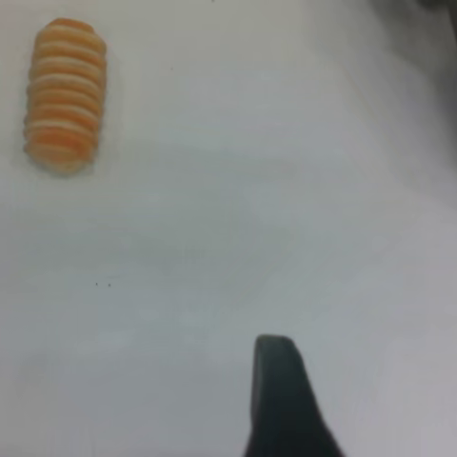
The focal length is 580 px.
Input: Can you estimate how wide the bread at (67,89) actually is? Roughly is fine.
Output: Maybe 0.06 metres.
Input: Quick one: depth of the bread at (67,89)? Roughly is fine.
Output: 0.47 metres, roughly.
